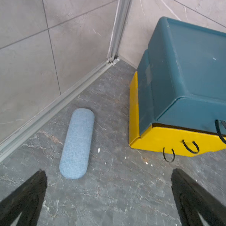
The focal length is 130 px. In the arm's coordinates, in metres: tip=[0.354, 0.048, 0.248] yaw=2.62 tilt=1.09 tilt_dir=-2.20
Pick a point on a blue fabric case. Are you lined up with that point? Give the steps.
Blue fabric case: pixel (77, 142)
Where the gripper would land if it went straight down: (87, 194)
Offset right in the image ≈ -0.035 m
Offset up in the image ≈ 0.092 m
Image right, in the arm's axes = (cos(yaw), sin(yaw)) = (cos(2.62), sin(2.62)) = (-0.867, 0.498)
Image up, in the arm's axes = (-sin(yaw), cos(yaw)) = (-0.498, -0.867)
Move = offset right × image right + offset up × image up = -0.035 × (-0.867, 0.498) + 0.092 × (-0.498, -0.867) = (-0.015, -0.097) m
New position = tip + move = (0.354, 0.048) + (-0.015, -0.097) = (0.339, -0.049) m
Distance to move = √((-0.015)² + (-0.097)²) = 0.098 m
Lined up (within 0.02 m)? 0.098 ≥ 0.02, so no
